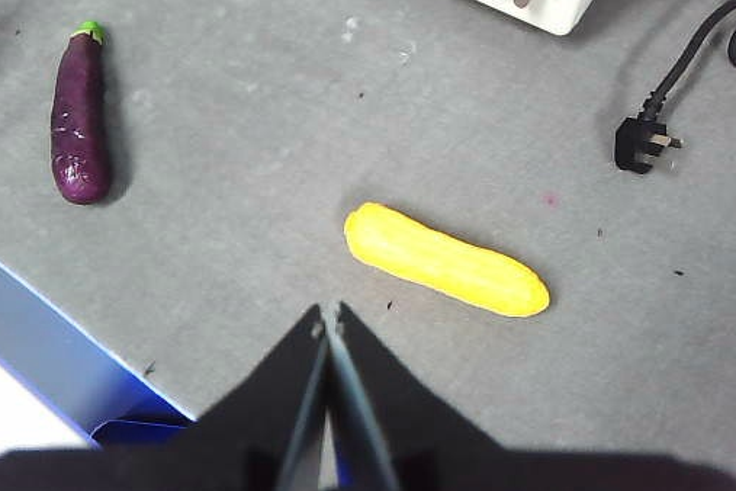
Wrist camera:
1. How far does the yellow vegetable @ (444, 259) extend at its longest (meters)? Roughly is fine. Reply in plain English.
The estimate for the length of the yellow vegetable @ (444, 259) is 0.14 meters.
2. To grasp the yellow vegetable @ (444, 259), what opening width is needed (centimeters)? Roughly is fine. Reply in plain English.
The estimated width of the yellow vegetable @ (444, 259) is 3 centimeters.
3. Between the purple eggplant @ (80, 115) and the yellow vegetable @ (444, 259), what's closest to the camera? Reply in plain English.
Measured from the camera, the closer of the purple eggplant @ (80, 115) and the yellow vegetable @ (444, 259) is the yellow vegetable.
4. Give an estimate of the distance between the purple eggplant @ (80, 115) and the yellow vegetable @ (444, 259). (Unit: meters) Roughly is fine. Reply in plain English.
Straight-line distance, the purple eggplant @ (80, 115) to the yellow vegetable @ (444, 259): 0.28 meters.
